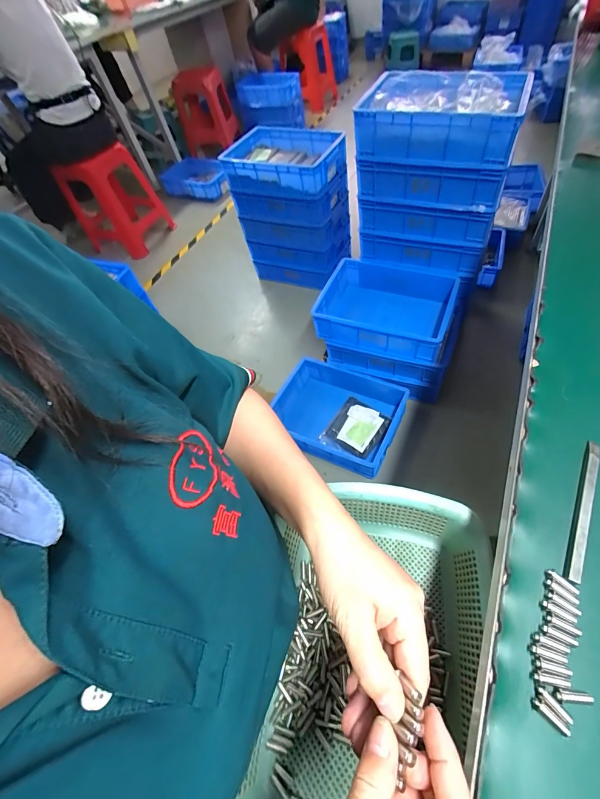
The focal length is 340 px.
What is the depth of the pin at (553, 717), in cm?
20.3
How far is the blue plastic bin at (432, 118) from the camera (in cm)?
88.8
